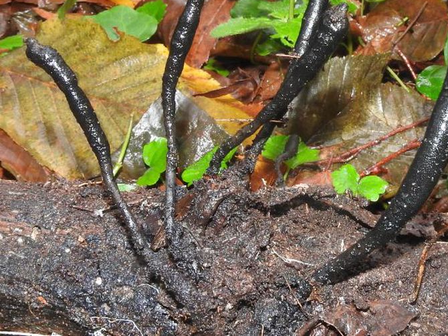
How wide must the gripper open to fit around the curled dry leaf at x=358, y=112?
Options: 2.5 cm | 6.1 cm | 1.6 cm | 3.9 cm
3.9 cm
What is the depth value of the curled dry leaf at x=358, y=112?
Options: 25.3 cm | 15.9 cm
25.3 cm
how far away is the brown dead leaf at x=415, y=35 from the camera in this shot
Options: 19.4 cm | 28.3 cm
28.3 cm
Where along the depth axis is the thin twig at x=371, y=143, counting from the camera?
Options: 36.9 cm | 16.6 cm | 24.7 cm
24.7 cm
